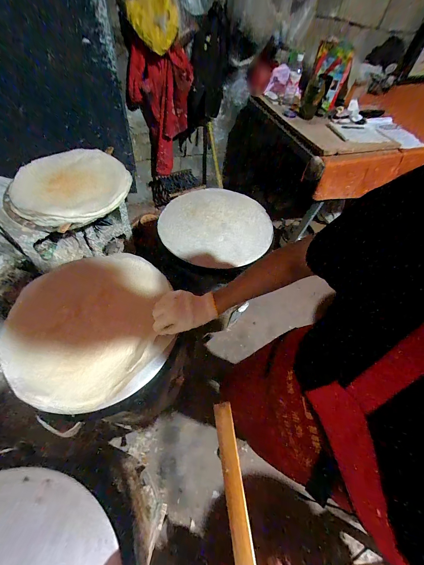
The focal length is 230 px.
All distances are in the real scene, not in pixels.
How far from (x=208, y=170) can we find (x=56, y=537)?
2.355m

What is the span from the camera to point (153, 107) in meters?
1.346

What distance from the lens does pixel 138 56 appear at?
3.733ft

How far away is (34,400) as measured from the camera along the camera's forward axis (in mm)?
429

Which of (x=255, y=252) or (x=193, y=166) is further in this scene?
(x=193, y=166)

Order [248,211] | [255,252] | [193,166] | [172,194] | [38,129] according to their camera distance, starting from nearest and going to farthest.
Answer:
[255,252], [248,211], [38,129], [172,194], [193,166]

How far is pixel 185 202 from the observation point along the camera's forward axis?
812 mm

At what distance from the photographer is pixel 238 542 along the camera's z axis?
0.850ft

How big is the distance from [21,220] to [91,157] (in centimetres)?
35.5

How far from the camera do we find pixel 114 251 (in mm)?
1048

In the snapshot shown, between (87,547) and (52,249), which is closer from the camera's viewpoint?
(87,547)

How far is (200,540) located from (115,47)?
2.138 meters

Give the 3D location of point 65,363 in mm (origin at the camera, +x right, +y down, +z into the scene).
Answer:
(-297, 164, 471)

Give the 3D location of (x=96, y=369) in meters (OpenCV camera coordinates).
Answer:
(-0.233, 0.175, 0.468)

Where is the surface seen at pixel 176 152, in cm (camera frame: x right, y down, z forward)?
(-28.0, -103.0, 184.4)

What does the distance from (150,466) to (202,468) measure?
229 millimetres

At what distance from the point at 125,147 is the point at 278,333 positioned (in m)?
1.580

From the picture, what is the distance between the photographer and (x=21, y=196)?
2.599ft

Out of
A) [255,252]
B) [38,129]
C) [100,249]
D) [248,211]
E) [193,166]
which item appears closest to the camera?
[255,252]

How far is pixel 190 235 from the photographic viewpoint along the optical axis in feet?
2.366

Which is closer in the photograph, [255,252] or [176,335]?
[176,335]

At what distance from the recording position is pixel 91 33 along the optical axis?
100.8cm

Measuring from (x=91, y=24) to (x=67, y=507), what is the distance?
1.612 metres
